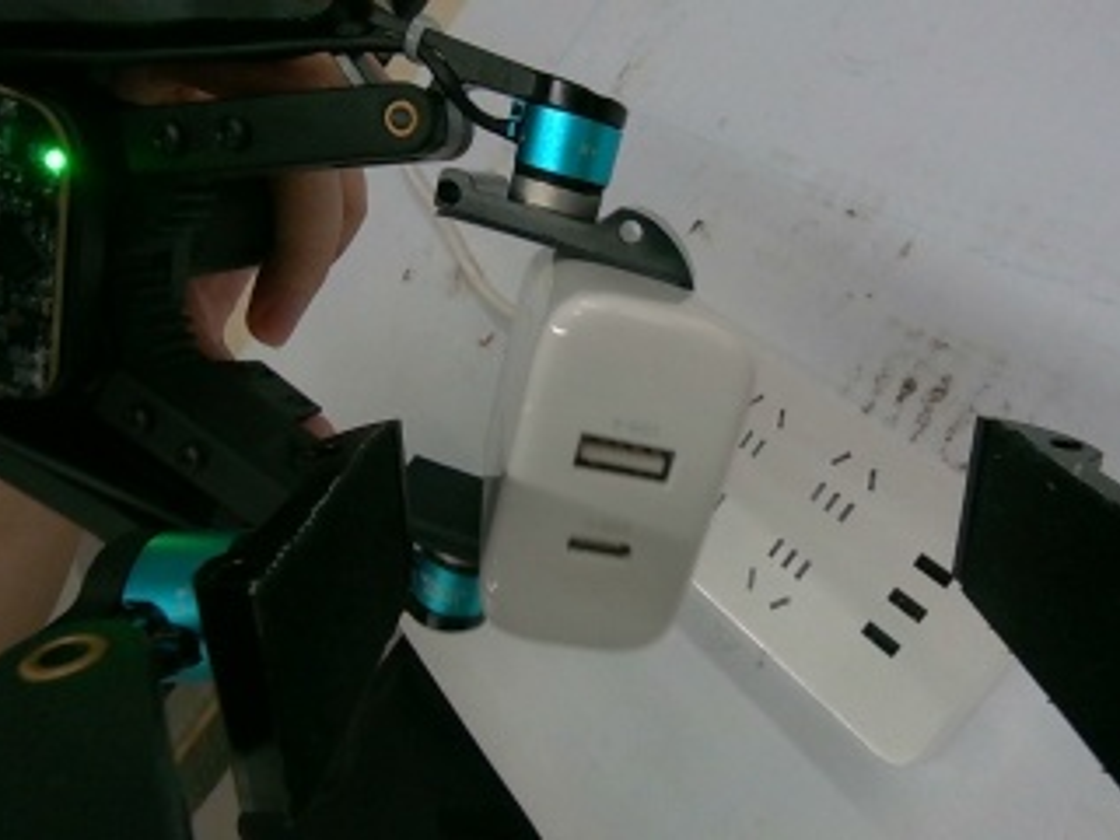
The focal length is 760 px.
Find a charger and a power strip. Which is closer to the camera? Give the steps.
Charger: pixel (617, 463), depth ≈ 9.5 cm
Power strip: pixel (862, 593), depth ≈ 25.3 cm
Comparison: 9.5 < 25.3
Closer: charger
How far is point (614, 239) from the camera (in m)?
0.111
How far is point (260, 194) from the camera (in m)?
0.181
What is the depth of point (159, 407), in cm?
12.7
